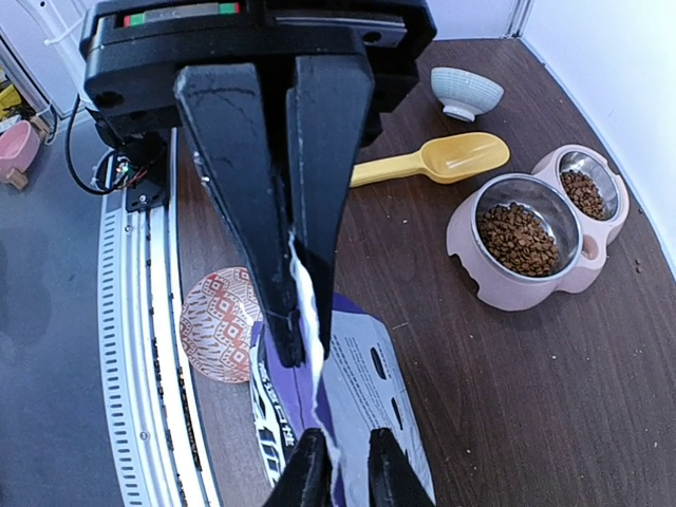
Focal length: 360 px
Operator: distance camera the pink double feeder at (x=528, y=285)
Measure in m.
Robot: 0.353
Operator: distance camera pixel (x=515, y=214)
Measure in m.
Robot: 0.407
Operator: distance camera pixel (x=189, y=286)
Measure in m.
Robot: 0.409
